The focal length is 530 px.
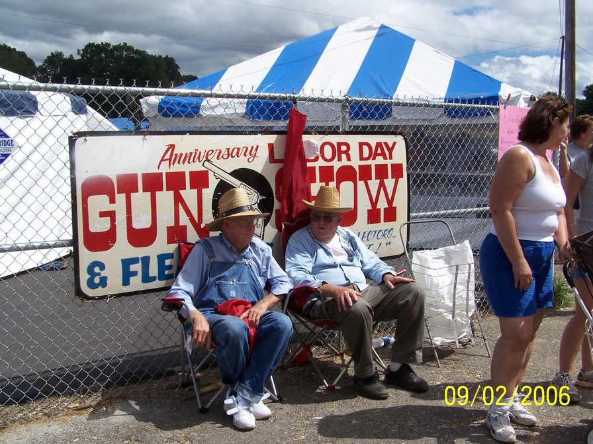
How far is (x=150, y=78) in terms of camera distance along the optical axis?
5578 cm

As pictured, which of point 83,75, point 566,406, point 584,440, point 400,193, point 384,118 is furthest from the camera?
point 83,75

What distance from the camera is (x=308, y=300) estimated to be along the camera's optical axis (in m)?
3.44

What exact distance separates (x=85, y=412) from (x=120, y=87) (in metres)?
2.02

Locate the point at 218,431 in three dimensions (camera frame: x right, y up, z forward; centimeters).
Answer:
(-44, -119, 300)

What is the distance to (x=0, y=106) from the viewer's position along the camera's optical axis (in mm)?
6297

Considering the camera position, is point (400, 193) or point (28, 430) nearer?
point (28, 430)

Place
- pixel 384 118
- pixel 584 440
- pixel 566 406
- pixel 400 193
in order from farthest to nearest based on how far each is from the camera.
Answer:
1. pixel 384 118
2. pixel 400 193
3. pixel 566 406
4. pixel 584 440

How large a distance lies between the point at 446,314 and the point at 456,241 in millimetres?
3070

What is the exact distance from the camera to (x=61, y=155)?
25.2ft

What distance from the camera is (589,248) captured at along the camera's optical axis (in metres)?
2.57

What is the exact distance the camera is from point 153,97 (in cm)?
703

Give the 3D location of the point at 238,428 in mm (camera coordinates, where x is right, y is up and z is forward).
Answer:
(-330, -1177, 3009)

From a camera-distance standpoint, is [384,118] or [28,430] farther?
[384,118]

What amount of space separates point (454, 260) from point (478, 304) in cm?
139

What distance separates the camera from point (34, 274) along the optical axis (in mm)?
7094

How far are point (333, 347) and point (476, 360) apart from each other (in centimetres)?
110

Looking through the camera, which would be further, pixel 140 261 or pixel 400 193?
pixel 400 193

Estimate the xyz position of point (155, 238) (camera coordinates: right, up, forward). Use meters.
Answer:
(-0.92, -0.11, 3.45)

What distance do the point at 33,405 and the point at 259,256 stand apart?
1678 millimetres

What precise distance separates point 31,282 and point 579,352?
20.4 feet

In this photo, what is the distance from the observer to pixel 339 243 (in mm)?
3845

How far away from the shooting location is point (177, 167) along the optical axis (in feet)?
11.5
